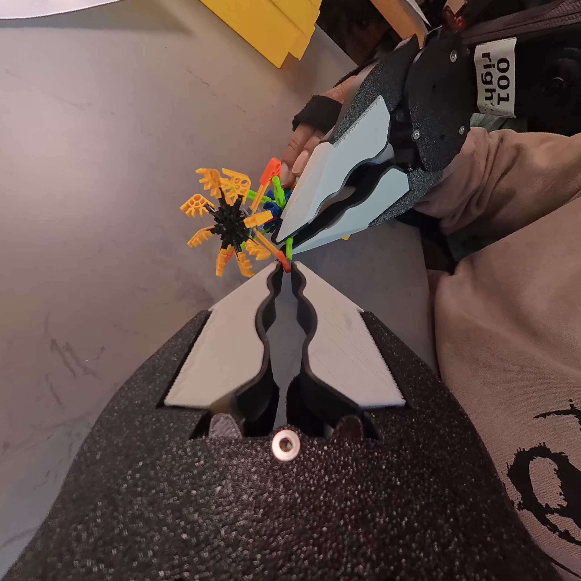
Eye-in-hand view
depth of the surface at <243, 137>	0.25 m
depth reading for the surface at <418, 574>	0.04 m
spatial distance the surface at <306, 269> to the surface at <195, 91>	0.24 m
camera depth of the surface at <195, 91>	0.24 m
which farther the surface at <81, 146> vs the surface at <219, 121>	the surface at <219, 121>
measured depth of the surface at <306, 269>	0.12 m
